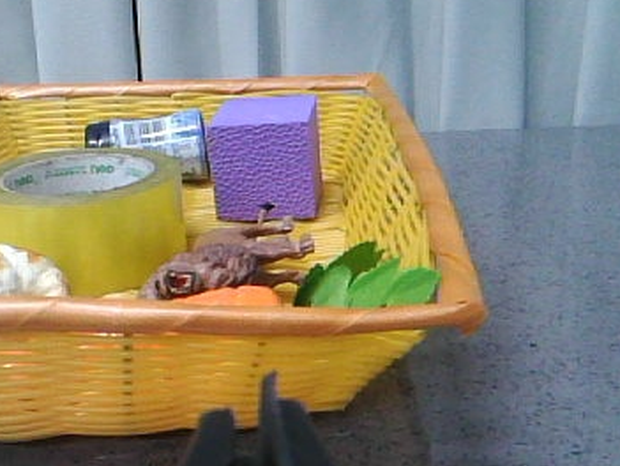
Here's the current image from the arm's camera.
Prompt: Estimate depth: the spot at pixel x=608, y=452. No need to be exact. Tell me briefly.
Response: 12 inches.

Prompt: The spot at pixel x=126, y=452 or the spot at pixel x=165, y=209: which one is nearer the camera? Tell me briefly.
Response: The spot at pixel x=126, y=452 is nearer the lens.

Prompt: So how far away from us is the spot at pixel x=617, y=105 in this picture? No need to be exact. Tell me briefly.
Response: Estimated at 31 inches.

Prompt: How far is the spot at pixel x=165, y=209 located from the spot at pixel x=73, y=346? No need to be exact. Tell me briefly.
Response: About 7 inches.

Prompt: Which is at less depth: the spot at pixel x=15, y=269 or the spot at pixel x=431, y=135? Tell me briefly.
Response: The nearer one is the spot at pixel x=15, y=269.

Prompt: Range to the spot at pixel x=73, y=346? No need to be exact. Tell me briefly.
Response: Depth: 10 inches.

